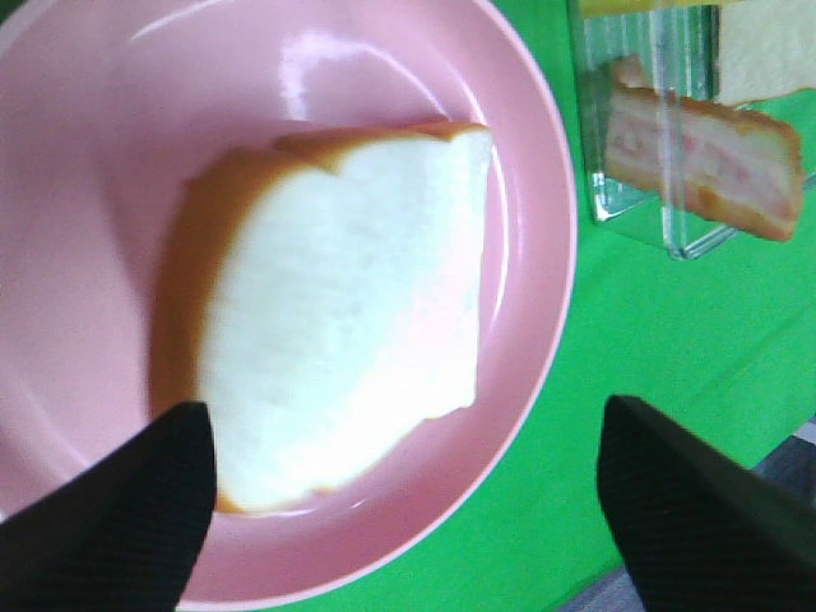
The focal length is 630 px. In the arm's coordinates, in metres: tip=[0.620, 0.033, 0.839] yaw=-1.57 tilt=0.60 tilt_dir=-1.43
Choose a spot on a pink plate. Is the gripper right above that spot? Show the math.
Pink plate: at (125, 94)
Going straight down, the gripper lands at: (277, 343)
Error right in the image: about -0.024 m
Error up in the image: about 0.063 m
Image right, in the arm's axes = (cos(yaw), sin(yaw)) = (cos(-1.57), sin(-1.57)) = (0.001, -1.000)
Image up, in the arm's axes = (-sin(yaw), cos(yaw)) = (1.000, 0.001)
Move = error right * image right + error up * image up = -0.024 * (0.001, -1.000) + 0.063 * (1.000, 0.001) = (0.063, 0.024) m
New position = tip + move = (0.620, 0.033) + (0.063, 0.024) = (0.683, 0.057) m
Length of the move = sqrt(0.063^2 + 0.024^2) = 0.067 m
Lined up (within 0.02 m)? 0.067 >= 0.02, so no
